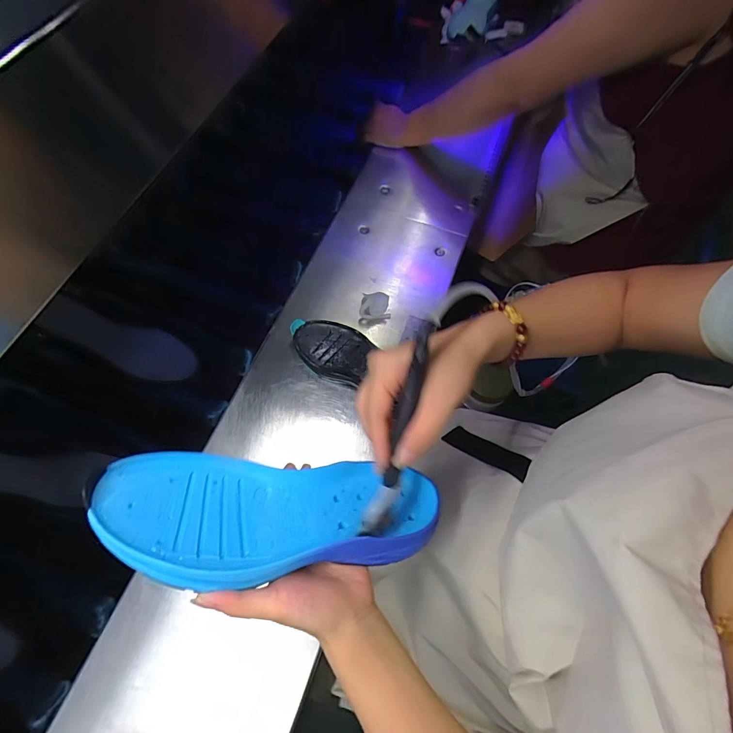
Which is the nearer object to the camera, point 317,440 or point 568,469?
point 568,469

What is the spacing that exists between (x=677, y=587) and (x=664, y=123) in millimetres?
655

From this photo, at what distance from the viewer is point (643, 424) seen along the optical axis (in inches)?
8.89

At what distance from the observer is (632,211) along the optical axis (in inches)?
26.48

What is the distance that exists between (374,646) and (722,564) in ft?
0.709

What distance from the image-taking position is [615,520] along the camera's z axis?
0.608 ft

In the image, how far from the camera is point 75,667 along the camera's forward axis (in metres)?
0.461

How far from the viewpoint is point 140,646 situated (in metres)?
0.429

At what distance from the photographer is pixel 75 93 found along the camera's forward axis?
89.1 centimetres

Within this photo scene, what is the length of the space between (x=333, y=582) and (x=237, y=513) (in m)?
0.090

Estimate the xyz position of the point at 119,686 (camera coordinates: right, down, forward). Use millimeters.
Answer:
(-265, 343, 414)

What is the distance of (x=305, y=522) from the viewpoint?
30.9 centimetres

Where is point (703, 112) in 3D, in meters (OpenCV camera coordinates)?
(0.473, -0.356, 0.541)

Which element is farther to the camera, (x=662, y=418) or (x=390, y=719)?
(x=390, y=719)

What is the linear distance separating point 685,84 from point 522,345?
511 mm

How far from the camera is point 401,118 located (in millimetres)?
829

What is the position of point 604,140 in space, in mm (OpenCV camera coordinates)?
(416, -394, 675)

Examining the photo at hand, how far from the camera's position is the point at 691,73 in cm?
50.6

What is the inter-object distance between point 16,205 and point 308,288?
39.4cm

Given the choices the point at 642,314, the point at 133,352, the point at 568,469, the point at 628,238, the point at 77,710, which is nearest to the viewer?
the point at 568,469

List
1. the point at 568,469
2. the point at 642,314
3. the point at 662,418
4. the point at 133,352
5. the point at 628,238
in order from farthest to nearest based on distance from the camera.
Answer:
the point at 628,238, the point at 133,352, the point at 642,314, the point at 568,469, the point at 662,418

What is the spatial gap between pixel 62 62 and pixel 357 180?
0.677 m

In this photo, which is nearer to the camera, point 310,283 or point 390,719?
point 390,719
